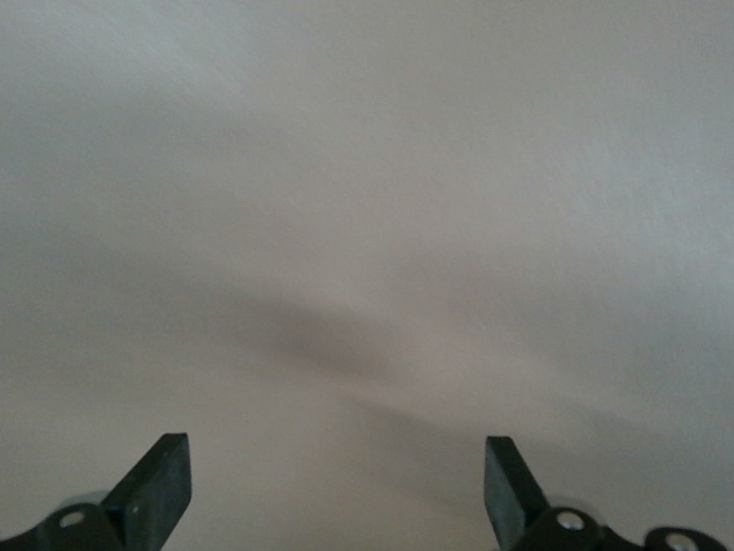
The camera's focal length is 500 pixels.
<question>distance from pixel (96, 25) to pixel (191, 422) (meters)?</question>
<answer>0.179</answer>
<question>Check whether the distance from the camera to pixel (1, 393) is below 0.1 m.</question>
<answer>No.</answer>
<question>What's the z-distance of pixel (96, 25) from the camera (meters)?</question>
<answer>0.204</answer>
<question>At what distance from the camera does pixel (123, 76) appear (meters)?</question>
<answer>0.208</answer>
